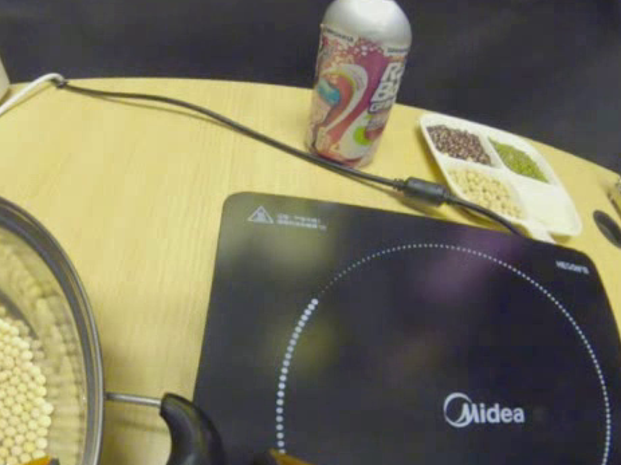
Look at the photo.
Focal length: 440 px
The estimated depth of the black cooktop at x=428, y=346 from the camera is 20.3 centimeters.
The range from the camera to the worktop at x=146, y=212 is 29.8 centimeters.
From the viewpoint of this photo, the spot at pixel x=468, y=343 is 20.8 centimeters away.
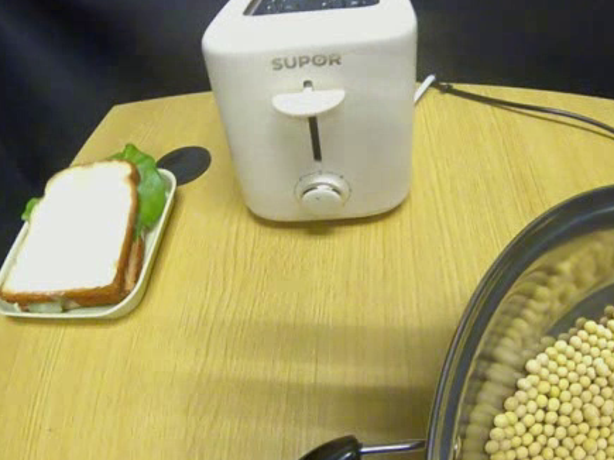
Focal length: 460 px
The estimated depth of the wooden table at x=164, y=391 from the camera is 23.0 centimeters.
The range from the camera to the spot at pixel x=110, y=263 is 25.8 centimeters.
From the viewpoint of this photo, the small tray at x=137, y=292 is 26.4 centimeters away.
